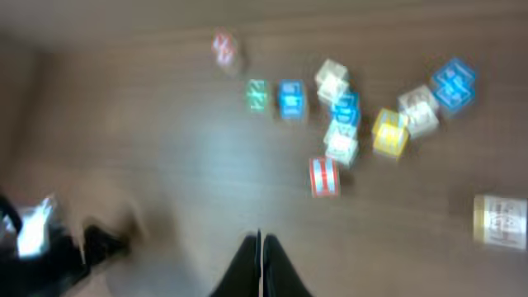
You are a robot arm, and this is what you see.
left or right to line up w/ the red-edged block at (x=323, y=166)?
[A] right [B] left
[A] right
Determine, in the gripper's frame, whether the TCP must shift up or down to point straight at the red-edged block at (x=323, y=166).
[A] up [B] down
[B] down
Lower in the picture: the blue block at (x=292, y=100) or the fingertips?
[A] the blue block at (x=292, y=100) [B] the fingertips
[B] the fingertips
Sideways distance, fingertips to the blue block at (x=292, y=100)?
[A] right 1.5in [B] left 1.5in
[A] right 1.5in
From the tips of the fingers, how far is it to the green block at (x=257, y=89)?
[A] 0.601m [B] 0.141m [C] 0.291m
[C] 0.291m
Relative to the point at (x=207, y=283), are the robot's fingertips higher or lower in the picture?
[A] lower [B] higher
[B] higher
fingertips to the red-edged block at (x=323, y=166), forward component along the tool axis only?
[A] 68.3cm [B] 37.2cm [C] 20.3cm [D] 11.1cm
[C] 20.3cm
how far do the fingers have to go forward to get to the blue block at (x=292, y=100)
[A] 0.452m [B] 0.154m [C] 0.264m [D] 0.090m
[C] 0.264m
